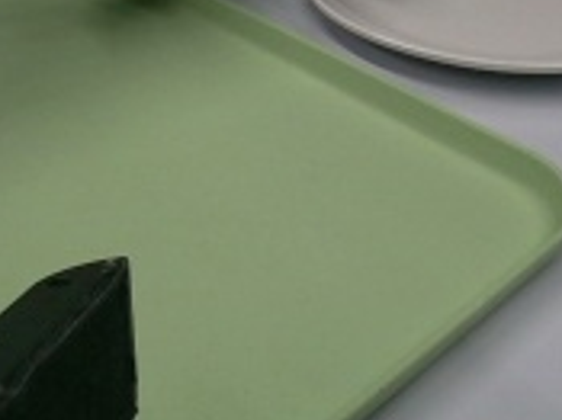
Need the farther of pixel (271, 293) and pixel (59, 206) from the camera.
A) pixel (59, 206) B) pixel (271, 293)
A
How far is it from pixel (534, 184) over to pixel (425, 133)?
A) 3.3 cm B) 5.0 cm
B
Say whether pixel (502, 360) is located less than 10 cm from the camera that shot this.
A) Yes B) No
B
